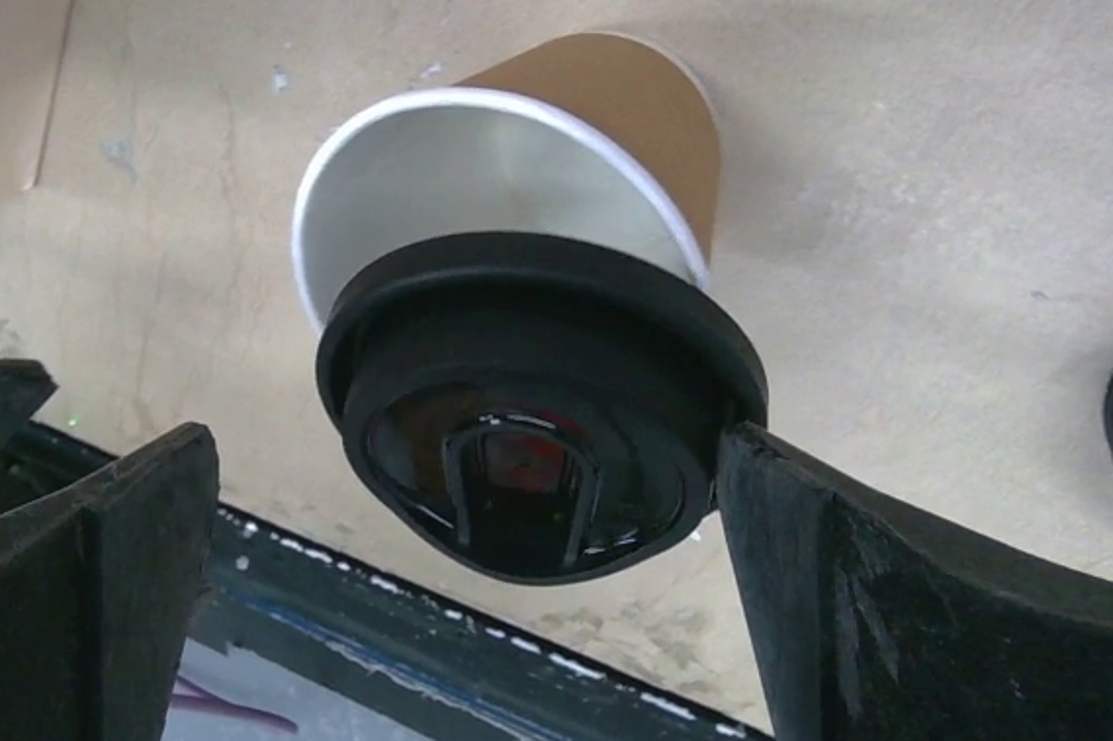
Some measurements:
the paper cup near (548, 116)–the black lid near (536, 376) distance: 44 mm
